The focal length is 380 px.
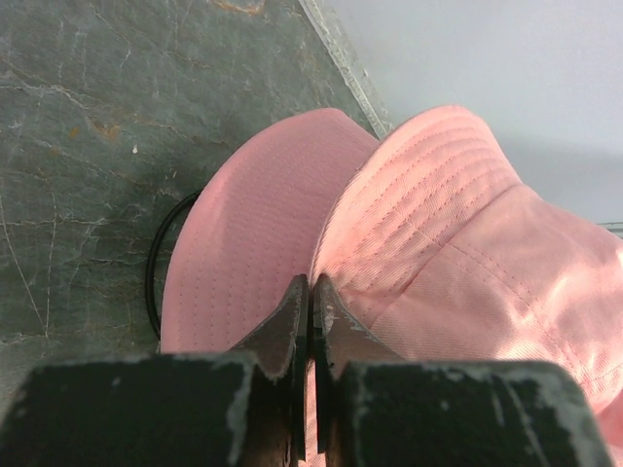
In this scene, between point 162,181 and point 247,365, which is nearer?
point 247,365

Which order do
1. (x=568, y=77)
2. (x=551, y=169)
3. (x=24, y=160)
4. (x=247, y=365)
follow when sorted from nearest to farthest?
(x=247, y=365)
(x=24, y=160)
(x=568, y=77)
(x=551, y=169)

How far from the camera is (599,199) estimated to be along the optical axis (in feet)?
2.383

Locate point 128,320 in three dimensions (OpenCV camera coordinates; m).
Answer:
(-0.119, 0.056, 0.239)

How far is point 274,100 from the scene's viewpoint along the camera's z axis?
0.376 meters

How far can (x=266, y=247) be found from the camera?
0.558ft

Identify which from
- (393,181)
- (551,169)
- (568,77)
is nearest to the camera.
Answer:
(393,181)

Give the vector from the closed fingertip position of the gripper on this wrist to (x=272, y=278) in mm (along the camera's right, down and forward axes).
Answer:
(-17, 1, 16)

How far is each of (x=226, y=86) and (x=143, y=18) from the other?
8.1 cm

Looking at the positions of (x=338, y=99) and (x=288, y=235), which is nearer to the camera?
(x=288, y=235)

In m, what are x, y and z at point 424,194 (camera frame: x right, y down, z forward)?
(0.050, -0.018, 0.178)

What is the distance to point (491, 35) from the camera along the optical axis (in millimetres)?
430

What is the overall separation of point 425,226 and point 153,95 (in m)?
0.201

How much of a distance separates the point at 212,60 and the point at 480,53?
32.9cm

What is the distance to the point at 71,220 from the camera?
21.0 centimetres

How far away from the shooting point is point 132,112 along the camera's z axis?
9.56 inches

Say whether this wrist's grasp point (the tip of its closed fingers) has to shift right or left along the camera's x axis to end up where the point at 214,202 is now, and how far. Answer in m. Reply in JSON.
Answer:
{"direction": "left", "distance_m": 0.044}

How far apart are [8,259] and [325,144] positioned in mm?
167

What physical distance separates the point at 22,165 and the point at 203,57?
160 mm

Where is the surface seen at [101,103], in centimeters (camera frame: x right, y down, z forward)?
(-12.9, -7.7, 22.5)

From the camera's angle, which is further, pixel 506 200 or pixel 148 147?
pixel 148 147

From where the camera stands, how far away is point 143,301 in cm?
24.8

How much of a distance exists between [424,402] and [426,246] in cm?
15.4

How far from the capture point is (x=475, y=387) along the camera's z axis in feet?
0.105

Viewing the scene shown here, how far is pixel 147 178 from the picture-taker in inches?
9.93

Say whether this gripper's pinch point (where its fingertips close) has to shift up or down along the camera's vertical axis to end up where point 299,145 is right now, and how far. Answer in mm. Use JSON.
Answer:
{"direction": "up", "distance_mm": 63}

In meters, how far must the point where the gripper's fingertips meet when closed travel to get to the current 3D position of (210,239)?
0.052
